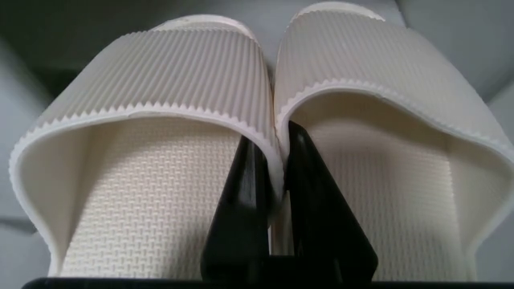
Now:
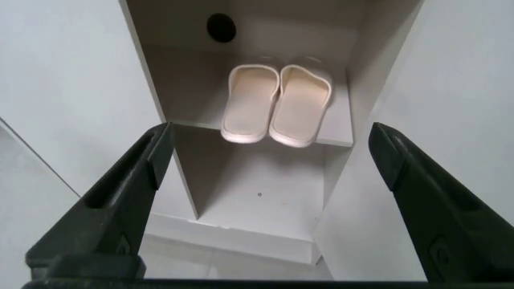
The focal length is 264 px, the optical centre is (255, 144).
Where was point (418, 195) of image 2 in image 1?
on the gripper
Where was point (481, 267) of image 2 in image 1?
on the gripper
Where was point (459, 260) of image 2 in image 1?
on the gripper
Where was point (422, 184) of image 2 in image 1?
on the gripper
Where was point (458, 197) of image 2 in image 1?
on the gripper
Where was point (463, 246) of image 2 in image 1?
on the gripper
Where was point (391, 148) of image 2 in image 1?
on the gripper
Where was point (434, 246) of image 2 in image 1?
on the gripper
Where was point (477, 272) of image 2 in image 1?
on the gripper
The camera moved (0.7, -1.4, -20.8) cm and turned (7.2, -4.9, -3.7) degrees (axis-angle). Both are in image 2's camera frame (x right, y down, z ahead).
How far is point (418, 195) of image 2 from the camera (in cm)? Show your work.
In image 1: it moves with the camera, so can't triangulate
Depth by eye ≈ 9.2 cm
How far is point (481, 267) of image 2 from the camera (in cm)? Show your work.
In image 1: it moves with the camera, so can't triangulate
Depth by eye ≈ 6.5 cm
